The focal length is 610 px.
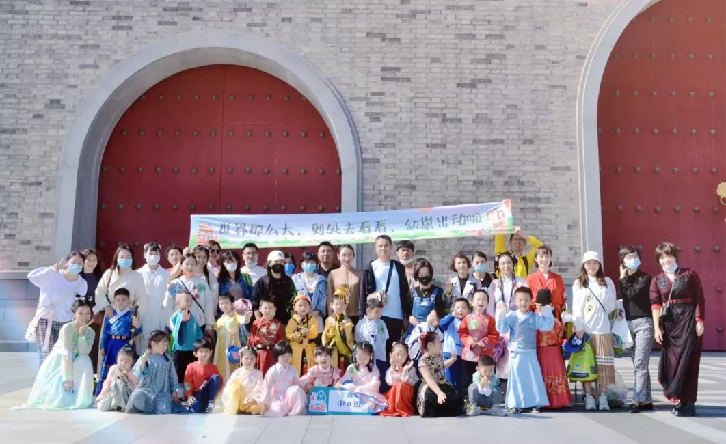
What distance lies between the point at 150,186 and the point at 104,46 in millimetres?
1980

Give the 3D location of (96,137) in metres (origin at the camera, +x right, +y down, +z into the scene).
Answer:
(-3.70, -1.17, 8.47)

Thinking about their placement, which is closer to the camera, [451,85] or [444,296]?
[444,296]

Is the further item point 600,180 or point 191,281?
point 600,180

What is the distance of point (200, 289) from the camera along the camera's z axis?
5.54 meters

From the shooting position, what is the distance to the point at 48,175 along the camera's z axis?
8.09 metres

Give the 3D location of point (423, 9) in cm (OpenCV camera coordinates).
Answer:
(84, -296, 850)

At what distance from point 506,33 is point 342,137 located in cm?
274

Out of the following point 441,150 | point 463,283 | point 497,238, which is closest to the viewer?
point 463,283

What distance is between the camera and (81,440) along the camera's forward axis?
3812mm

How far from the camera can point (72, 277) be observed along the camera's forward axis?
5637 mm

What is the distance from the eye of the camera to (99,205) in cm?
859

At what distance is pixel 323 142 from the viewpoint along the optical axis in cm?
884

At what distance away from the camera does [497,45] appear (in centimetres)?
845

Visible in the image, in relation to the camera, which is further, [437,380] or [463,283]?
[463,283]

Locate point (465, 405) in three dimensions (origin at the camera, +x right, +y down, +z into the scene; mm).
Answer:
(799, 1425, 4738)

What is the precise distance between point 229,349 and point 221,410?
67 cm

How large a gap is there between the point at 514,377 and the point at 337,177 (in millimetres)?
4567

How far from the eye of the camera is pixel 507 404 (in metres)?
4.86

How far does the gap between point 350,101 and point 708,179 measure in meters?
5.25

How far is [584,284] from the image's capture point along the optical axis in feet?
17.4

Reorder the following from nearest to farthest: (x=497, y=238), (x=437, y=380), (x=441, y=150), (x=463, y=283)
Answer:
1. (x=437, y=380)
2. (x=463, y=283)
3. (x=497, y=238)
4. (x=441, y=150)

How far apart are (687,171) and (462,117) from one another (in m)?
3.41
